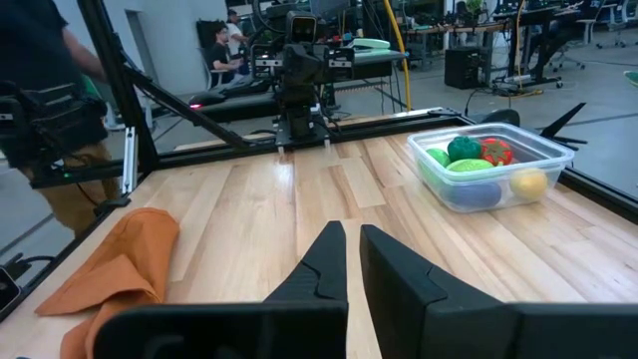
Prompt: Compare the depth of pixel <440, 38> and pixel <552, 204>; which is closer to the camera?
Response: pixel <552, 204>

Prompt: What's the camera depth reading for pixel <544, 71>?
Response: 439.3 cm

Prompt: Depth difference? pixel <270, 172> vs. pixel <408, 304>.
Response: 59.1 cm

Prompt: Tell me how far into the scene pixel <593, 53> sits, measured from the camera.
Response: 520.0 cm

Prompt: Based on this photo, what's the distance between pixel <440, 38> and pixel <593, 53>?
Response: 253.4 cm

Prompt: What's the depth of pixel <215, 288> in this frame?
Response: 36.4 cm

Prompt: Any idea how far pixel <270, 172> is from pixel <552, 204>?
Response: 46.9 cm

